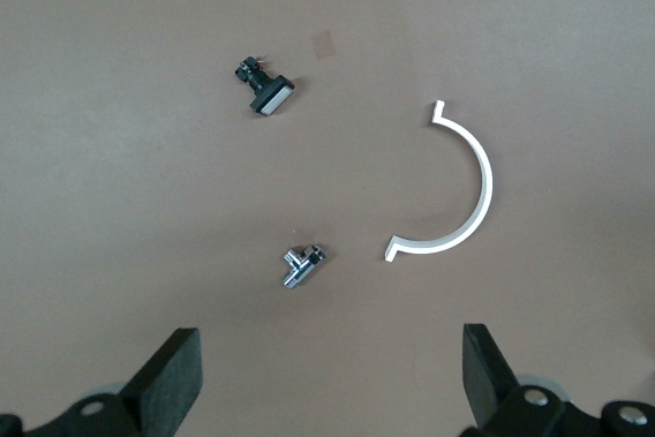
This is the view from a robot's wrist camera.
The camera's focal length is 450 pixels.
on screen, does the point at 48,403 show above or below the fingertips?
below
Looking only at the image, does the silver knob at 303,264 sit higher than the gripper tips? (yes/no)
yes
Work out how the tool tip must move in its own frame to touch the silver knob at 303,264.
59 mm left, 83 mm down and 356 mm forward
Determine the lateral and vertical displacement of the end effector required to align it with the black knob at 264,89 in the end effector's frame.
100 mm left and 120 mm up
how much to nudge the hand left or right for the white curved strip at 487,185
152 mm right
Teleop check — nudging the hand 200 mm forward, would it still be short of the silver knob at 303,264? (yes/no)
yes
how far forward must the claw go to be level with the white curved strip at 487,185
348 mm
